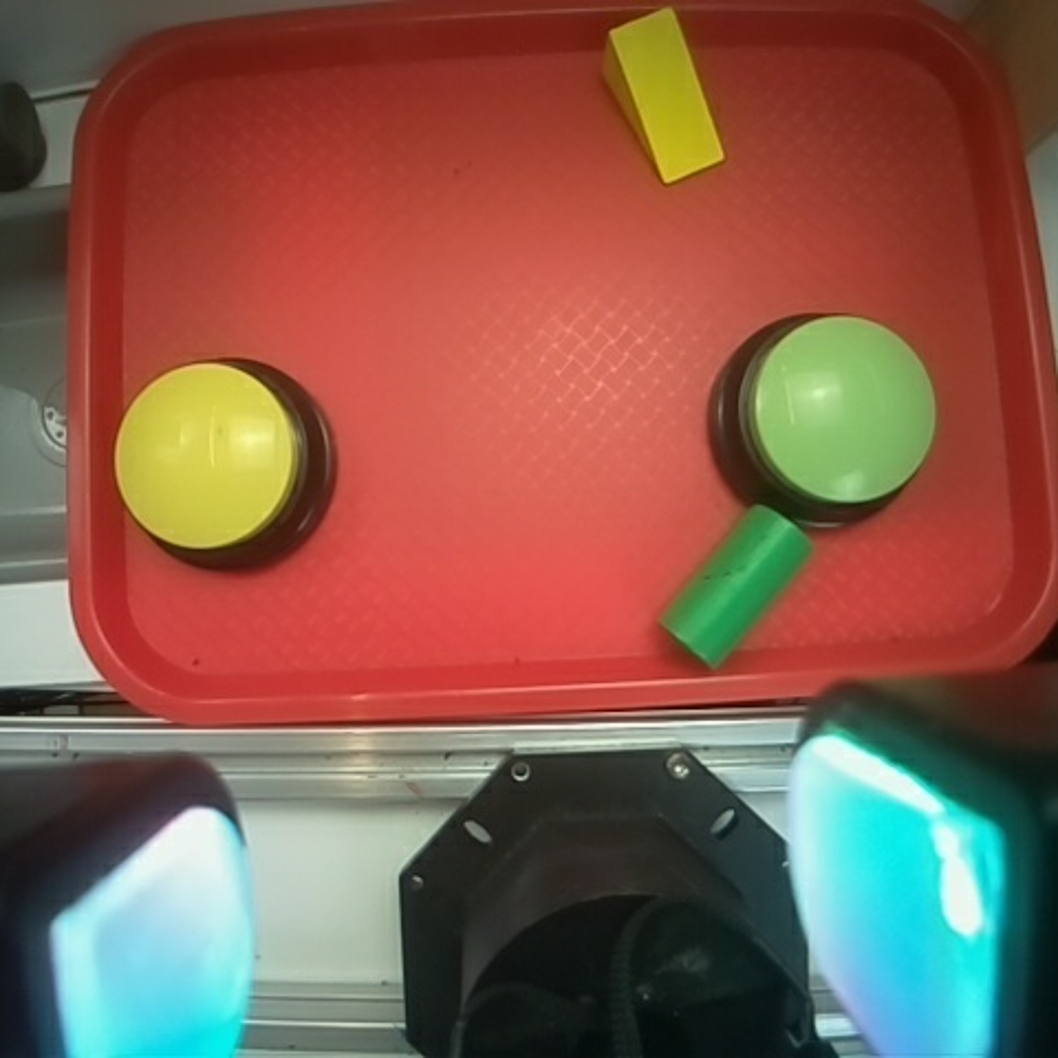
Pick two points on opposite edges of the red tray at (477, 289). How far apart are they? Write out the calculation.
Actual size ≈ 41.3 cm
Edge pixels: (70, 370), (1050, 342)
Apparent size = √((1050 - 70)² + (370 - 342)²) = 980 px
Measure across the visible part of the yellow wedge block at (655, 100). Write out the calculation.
Actual size ≈ 3.5 cm
Edge pixels: (624, 113), (700, 83)
Apparent size = √((700 - 624)² + (113 - 83)²) = 82 px
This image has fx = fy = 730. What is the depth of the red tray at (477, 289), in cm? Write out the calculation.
Depth = focal length · actual size / apparent size = 730 · 41.3 / 980 = 30.8 cm
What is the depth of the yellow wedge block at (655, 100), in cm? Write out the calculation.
Depth = focal length · actual size / apparent size = 730 · 3.5 / 82 = 31.2 cm
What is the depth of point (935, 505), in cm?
30.3
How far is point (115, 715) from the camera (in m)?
0.301
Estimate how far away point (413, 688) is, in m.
0.290
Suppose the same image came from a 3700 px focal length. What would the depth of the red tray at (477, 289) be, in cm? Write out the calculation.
Depth = focal length · actual size / apparent size = 3700 · 41.3 / 980 = 155.9 cm
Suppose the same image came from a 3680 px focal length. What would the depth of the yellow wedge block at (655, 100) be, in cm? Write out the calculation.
Depth = focal length · actual size / apparent size = 3680 · 3.5 / 82 = 157.1 cm
